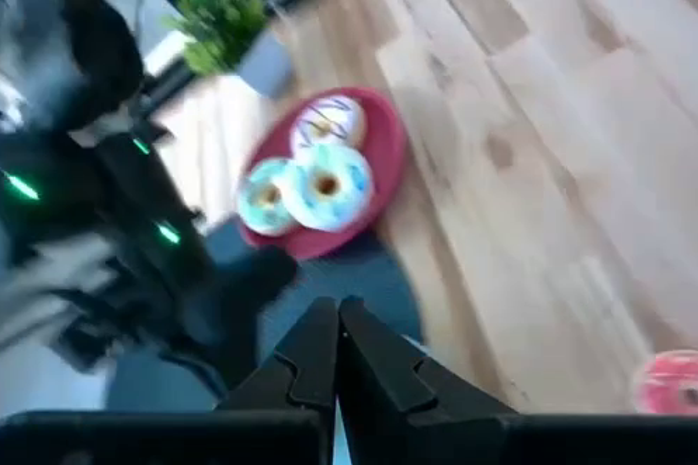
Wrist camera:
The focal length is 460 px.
remaining stroke from the jaw tips to the pink donut: 116 millimetres
the pink donut lateral displacement from the gripper axis: 208 millimetres right
